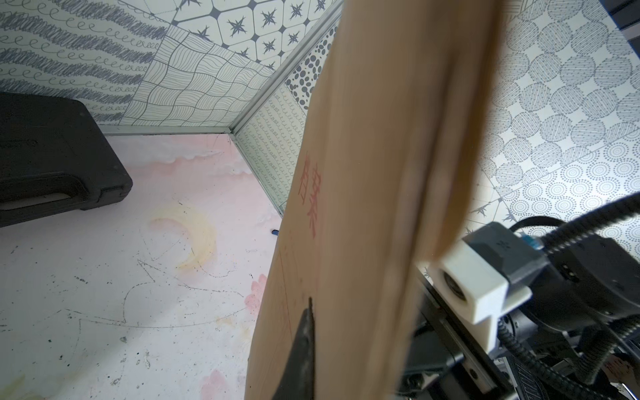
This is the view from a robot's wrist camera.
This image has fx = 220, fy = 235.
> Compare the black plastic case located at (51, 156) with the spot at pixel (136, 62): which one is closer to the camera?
Closer: the black plastic case located at (51, 156)
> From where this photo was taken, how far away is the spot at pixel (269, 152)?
The spot at pixel (269, 152) sits about 88.4 centimeters away.
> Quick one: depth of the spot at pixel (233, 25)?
The depth is 51.0 centimeters.
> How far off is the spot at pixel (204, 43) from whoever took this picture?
I'd say 50.0 centimeters.
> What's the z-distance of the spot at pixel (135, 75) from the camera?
Looks like 45.9 centimeters.
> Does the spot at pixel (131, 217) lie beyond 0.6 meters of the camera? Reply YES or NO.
NO
